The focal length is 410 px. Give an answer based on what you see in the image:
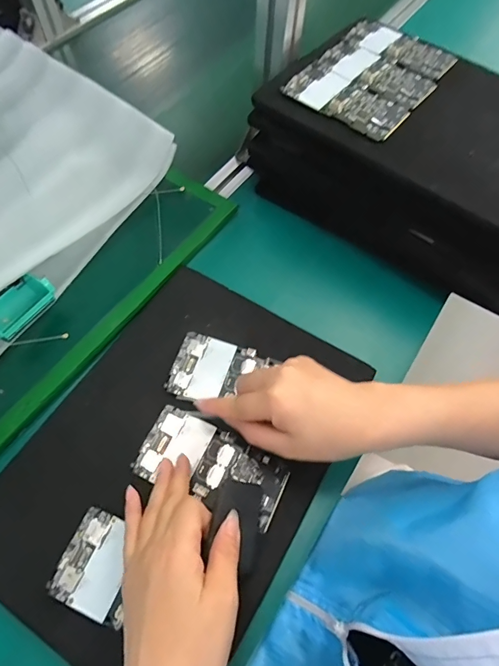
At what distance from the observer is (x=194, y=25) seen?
1295mm

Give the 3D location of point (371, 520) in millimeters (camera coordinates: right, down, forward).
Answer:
(107, 164, 355)

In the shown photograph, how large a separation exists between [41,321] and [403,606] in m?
0.417

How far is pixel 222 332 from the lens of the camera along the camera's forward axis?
44.3 centimetres

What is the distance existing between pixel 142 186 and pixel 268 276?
0.744 ft

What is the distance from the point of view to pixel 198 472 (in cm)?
36.1

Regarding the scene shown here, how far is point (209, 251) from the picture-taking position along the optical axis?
584 mm

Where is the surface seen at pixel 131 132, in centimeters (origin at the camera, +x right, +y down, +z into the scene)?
(-12.3, -20.9, 42.5)

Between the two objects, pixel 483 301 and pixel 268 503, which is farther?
pixel 483 301

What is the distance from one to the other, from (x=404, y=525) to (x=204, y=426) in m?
0.185

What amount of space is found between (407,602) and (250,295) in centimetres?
42.8

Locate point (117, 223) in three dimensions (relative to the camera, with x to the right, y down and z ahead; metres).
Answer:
(-0.156, -0.129, 0.479)

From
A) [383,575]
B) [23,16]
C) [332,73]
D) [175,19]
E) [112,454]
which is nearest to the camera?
[383,575]

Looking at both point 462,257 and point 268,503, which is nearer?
point 268,503

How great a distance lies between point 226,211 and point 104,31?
120.6 centimetres

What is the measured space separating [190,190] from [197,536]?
0.394 metres

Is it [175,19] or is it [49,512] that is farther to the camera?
[175,19]

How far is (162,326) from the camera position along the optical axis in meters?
0.453

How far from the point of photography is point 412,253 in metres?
0.467

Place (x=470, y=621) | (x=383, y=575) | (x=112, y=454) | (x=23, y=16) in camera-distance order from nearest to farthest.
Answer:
(x=470, y=621) < (x=383, y=575) < (x=112, y=454) < (x=23, y=16)

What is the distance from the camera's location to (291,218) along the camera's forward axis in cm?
53.3

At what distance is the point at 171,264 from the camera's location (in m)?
0.463

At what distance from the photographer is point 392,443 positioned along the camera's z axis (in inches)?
11.87
